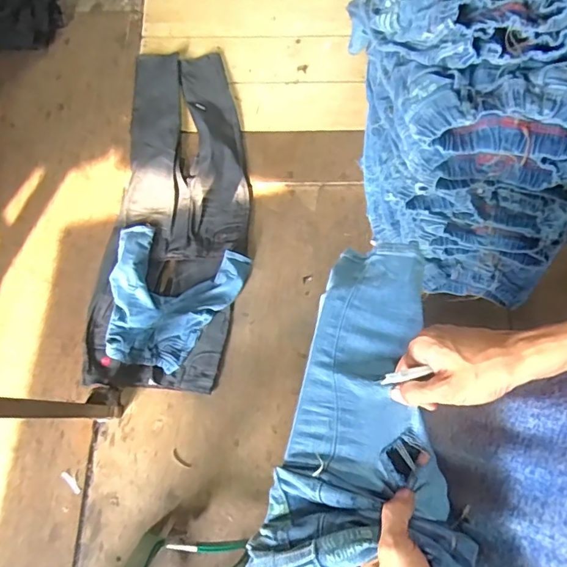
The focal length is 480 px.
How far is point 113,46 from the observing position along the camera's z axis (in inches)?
70.71

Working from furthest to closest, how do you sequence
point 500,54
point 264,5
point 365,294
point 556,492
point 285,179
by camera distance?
point 264,5
point 285,179
point 500,54
point 365,294
point 556,492

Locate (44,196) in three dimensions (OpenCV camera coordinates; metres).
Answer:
(-0.793, -0.289, 1.605)

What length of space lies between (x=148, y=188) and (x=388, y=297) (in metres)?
1.226

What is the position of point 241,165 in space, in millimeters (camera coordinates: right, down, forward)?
(-141, -394, 1611)

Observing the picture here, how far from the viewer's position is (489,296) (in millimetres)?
915

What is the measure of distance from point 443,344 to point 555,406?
0.100 m

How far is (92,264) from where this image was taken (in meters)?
1.539

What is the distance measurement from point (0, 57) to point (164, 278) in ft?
3.465

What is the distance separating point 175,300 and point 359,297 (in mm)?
1000

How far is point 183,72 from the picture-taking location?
1.741m

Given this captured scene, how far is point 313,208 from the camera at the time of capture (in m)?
1.602

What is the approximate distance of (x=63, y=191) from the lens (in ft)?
5.271

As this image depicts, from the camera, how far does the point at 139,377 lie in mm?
1390

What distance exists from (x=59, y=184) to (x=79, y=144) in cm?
15.7

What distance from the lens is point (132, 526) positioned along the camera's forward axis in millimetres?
1269

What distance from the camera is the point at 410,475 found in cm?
42.8

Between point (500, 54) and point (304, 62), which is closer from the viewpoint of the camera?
point (500, 54)

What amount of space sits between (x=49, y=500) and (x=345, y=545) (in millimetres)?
1208

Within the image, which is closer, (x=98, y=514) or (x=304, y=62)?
(x=98, y=514)

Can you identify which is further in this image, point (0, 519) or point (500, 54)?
point (0, 519)

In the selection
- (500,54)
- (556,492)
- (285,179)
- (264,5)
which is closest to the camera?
(556,492)

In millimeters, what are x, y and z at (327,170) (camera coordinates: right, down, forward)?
(148, -384, 1638)
